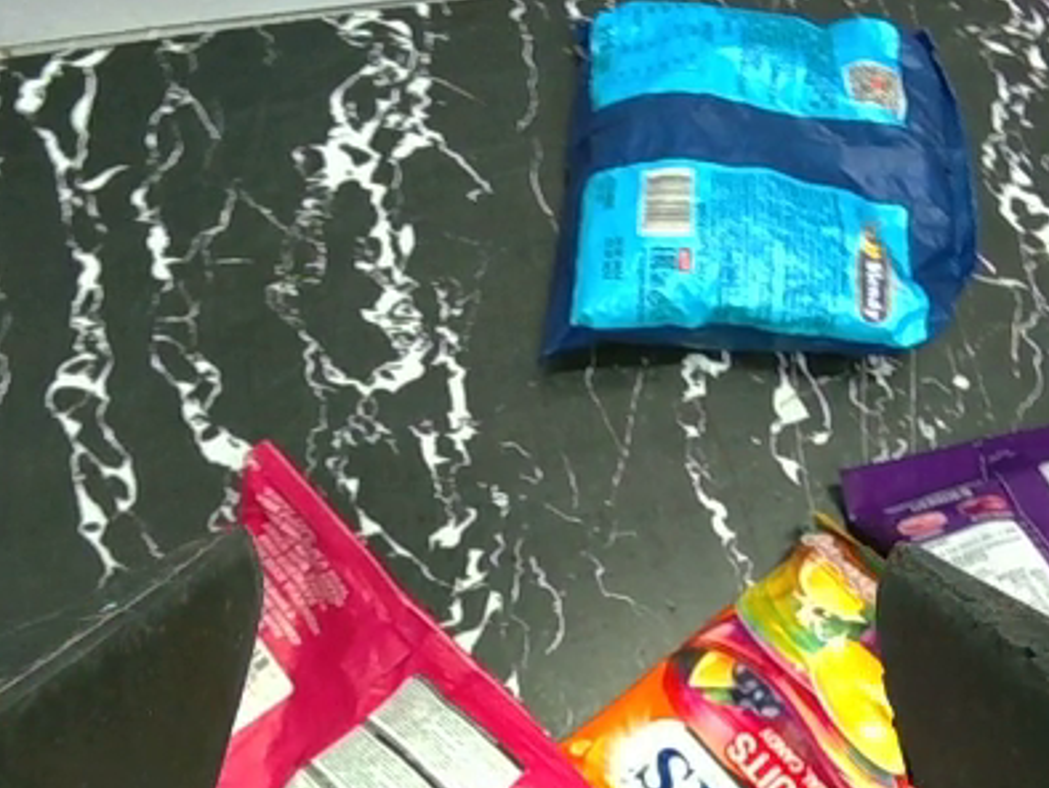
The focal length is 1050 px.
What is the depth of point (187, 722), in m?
0.12
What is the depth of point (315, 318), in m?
0.47
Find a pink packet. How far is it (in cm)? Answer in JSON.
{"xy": [390, 786], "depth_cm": 37.6}
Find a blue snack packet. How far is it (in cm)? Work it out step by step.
Location: (768, 163)
Edge pixels: (571, 179), (970, 179)
Span in the image = 970 − 571 = 399 px
Physical span ≈ 18.4 cm
Depth = focal length × physical span ÷ span in the image = 1050 × 18.4 ÷ 399 = 48.4 cm
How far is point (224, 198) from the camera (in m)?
0.50
